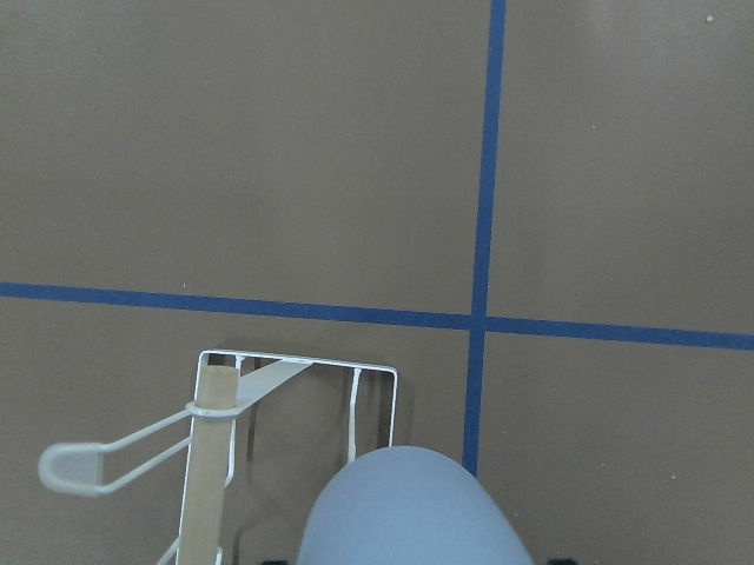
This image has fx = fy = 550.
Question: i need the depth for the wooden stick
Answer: 19.4 cm

